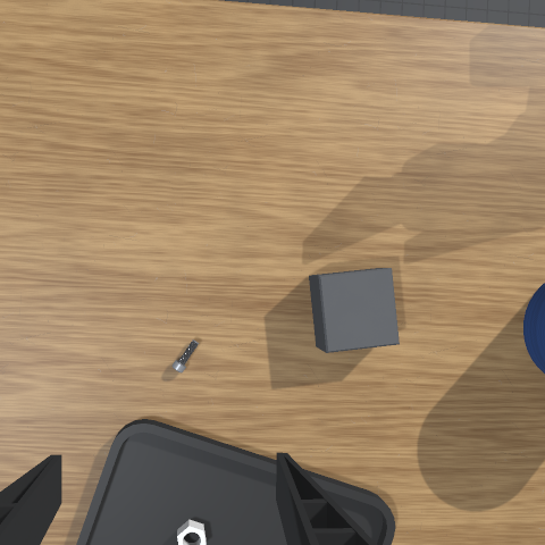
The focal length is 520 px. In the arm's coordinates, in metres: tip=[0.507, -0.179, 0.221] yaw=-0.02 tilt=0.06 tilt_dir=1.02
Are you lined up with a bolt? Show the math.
Bolt: at (185, 357)
Spot straight below the gripper: (182, 350)
Gap right in the picture ≈ 0.002 m
Gap up in the picture ≈ -0.004 m
Picture right, in the arm's axes = (cos(yaw), sin(yaw)) = (cos(-0.02), sin(-0.02)) = (1.000, -0.020)
Picture up, in the arm's axes = (-sin(yaw), cos(yaw)) = (0.020, 1.000)
Move = gap right · picture right + gap up · picture up = 0.002 · (1.000, -0.020) + (-0.004) · (0.020, 1.000) = (0.002, -0.004) m
Goal = tip + move = (0.507, -0.179) + (0.002, -0.004) = (0.509, -0.183) m
Length of the move = √(0.002² + (-0.004)²) = 0.004 m
Lined up (within 0.02 m)? 0.004 < 0.02, so yes
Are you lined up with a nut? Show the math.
Nut: at (191, 528)
Spot straight below the gripper: (182, 350)
Gap right in the picture ≈ 0.006 m
Gap up in the picture ≈ -0.125 m
Picture right, in the arm's axes = (cos(yaw), sin(yaw)) = (cos(-0.02), sin(-0.02)) = (1.000, -0.020)
Picture up, in the arm's axes = (-sin(yaw), cos(yaw)) = (0.020, 1.000)
Move = gap right · picture right + gap up · picture up = 0.006 · (1.000, -0.020) + (-0.125) · (0.020, 1.000) = (0.004, -0.125) m
Goal = tip + move = (0.507, -0.179) + (0.004, -0.125) = (0.511, -0.304) m
Length of the move = √(0.004² + (-0.125)²) = 0.125 m
Lined up (within 0.02 m)? 0.125 ≥ 0.02, so no
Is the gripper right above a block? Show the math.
Block: at (353, 310)
Spot straight below the gripper: (182, 350)
Gap right in the picture ≈ 0.118 m
Gap up in the picture ≈ 0.032 m
Picture right, in the arm's axes = (cos(yaw), sin(yaw)) = (cos(-0.02), sin(-0.02)) = (1.000, -0.020)
Picture up, in the arm's axes = (-sin(yaw), cos(yaw)) = (0.020, 1.000)
Move = gap right · picture right + gap up · picture up = 0.118 · (1.000, -0.020) + 0.032 · (0.020, 1.000) = (0.119, 0.030) m
Goal = tip + move = (0.507, -0.179) + (0.119, 0.030) = (0.626, -0.149) m
Length of the move = √(0.119² + 0.030²) = 0.123 m
Lined up (within 0.02 m)? 0.123 ≥ 0.02, so no
